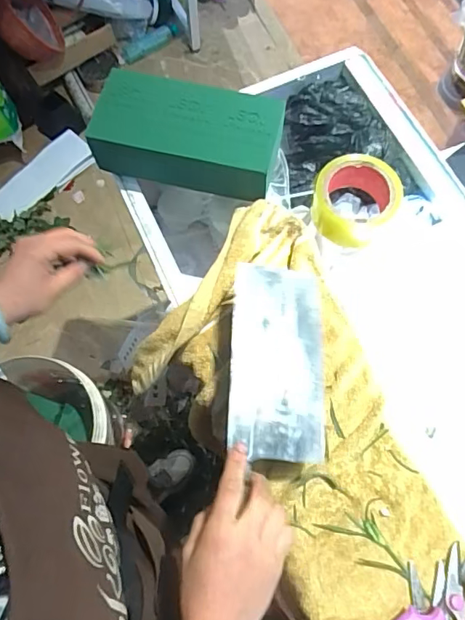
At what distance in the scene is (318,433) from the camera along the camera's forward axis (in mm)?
478

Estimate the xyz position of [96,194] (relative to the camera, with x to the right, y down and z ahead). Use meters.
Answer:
(-0.429, -0.365, 1.530)

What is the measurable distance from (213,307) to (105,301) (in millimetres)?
904

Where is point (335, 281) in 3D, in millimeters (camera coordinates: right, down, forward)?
(133, -37, 627)

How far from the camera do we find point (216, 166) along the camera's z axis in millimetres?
579

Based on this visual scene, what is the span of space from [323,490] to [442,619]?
0.508 ft

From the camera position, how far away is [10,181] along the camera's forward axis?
1525 millimetres

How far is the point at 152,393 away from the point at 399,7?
6.877 feet

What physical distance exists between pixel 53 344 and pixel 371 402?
42.22 inches

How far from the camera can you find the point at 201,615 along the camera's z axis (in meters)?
0.363

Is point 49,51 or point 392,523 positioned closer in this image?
point 392,523

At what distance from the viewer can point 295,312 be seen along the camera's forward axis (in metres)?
0.517

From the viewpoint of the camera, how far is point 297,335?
1.691 feet

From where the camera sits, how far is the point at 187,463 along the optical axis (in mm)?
1208

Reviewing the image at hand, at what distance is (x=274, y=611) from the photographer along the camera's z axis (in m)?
1.086

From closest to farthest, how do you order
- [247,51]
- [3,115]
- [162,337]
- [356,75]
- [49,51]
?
[162,337], [356,75], [3,115], [49,51], [247,51]

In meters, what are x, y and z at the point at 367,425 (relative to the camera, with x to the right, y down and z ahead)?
(0.147, 0.126, 0.530)

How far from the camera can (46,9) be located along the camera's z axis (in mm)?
1589

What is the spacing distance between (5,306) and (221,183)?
0.953 feet

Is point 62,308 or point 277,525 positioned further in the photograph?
point 62,308

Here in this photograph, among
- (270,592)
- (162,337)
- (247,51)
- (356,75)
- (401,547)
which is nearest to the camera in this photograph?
(270,592)

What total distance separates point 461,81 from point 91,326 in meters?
1.662

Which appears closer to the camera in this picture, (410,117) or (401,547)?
(401,547)
